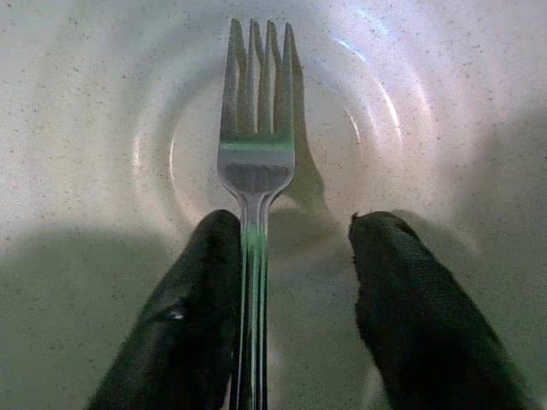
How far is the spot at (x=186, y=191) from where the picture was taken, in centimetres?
11.7
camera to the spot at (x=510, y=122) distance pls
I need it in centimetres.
10.3
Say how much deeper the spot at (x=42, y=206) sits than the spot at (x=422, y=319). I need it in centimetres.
5.1
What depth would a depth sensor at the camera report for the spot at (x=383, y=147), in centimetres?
11.6
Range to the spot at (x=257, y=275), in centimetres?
9.1
